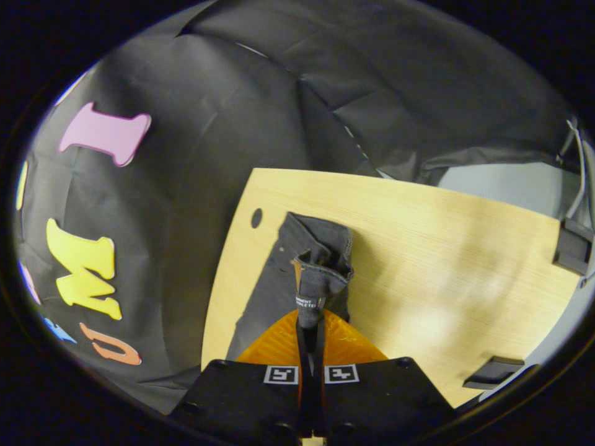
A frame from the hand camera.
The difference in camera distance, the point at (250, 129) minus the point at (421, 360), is 40.1 cm.
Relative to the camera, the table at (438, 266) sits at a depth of 17.7 cm.
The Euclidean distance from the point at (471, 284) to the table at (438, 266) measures 4.9 cm.
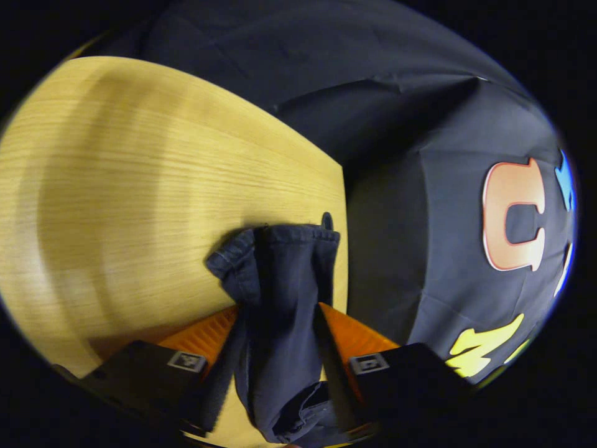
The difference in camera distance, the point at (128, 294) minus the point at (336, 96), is -31.9 cm.
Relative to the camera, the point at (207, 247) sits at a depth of 12.7 cm.
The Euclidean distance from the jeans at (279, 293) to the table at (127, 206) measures 12.8 cm.
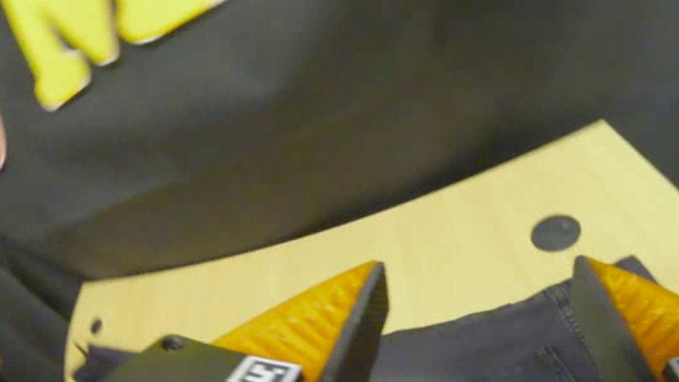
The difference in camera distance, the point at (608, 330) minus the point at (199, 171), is -44.9 cm.
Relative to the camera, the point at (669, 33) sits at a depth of 35.1 cm.
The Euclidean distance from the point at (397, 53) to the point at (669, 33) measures 36.2 cm.
